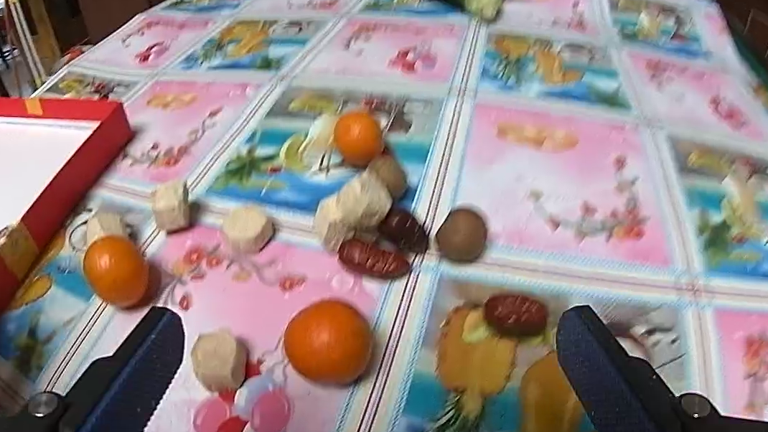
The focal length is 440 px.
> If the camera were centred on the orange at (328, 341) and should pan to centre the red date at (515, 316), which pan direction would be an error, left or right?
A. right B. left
B
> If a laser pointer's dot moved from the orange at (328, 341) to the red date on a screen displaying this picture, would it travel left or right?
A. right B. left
A
